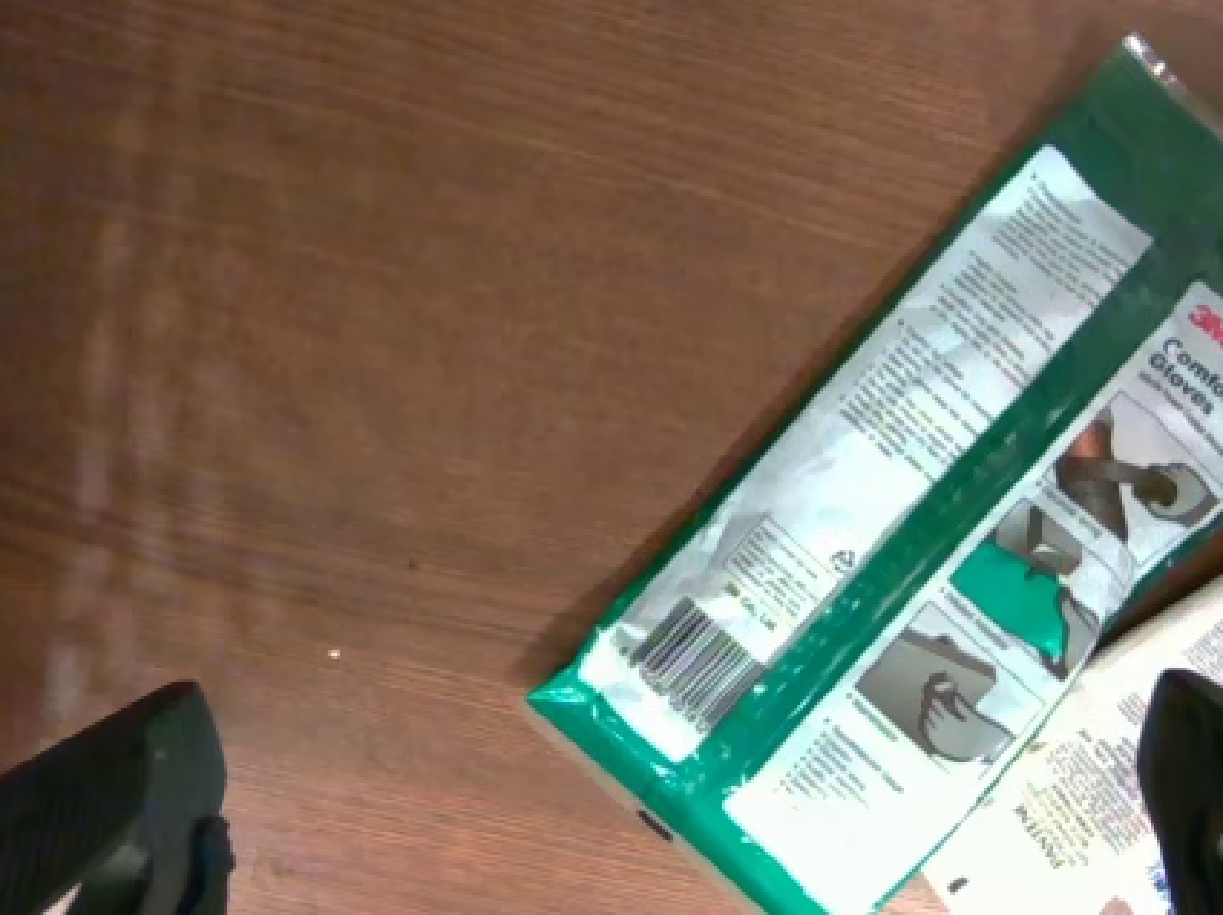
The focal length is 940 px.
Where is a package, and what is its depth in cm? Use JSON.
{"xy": [1140, 320], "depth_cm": 31.8}
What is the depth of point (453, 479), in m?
0.325
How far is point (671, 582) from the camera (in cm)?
32.3
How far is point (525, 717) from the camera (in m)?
0.329
